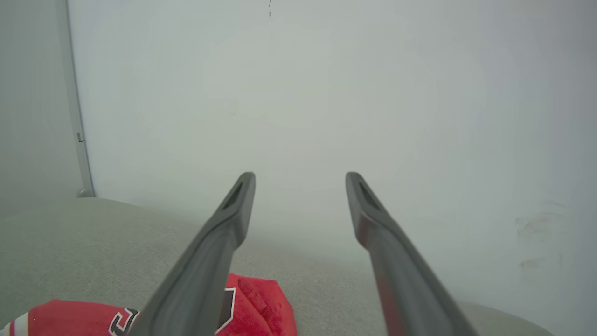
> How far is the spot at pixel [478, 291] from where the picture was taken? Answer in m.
0.514
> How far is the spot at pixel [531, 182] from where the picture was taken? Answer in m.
0.441
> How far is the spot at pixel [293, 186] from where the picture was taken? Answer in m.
0.609
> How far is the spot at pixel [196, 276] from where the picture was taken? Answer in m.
0.061
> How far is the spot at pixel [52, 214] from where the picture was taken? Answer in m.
0.488
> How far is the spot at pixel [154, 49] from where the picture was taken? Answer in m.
0.663
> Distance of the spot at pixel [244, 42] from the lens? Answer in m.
0.574
